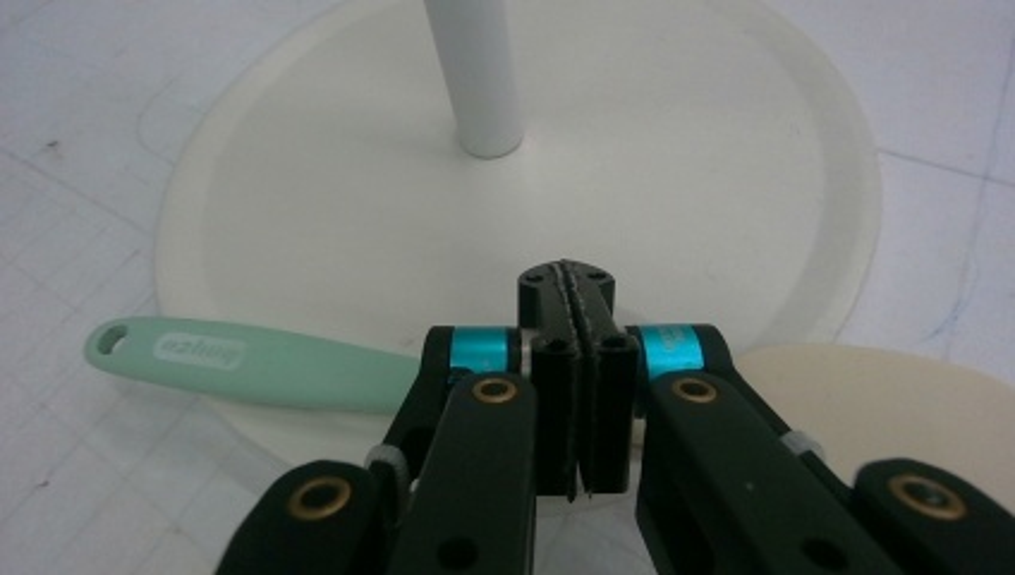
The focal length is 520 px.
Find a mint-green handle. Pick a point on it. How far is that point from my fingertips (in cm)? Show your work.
Where the fingertips would meet: pixel (549, 317), depth: about 11.2 cm
Mint-green handle: pixel (216, 358), depth: about 12.1 cm
Ahead = object depth - fingertip depth = 12.1 - 11.2 = 0.9 cm
Right of the fingertips: about -7.7 cm
Down from the fingertips: about 1.0 cm
Distance = sqrt(ahead^2 + right^2 + down^2) = sqrt(0.9^2 + (-7.7)^2 + 1.0^2) = 7.8 cm
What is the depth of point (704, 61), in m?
0.166
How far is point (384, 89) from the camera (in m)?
0.179
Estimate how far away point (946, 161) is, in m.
0.149
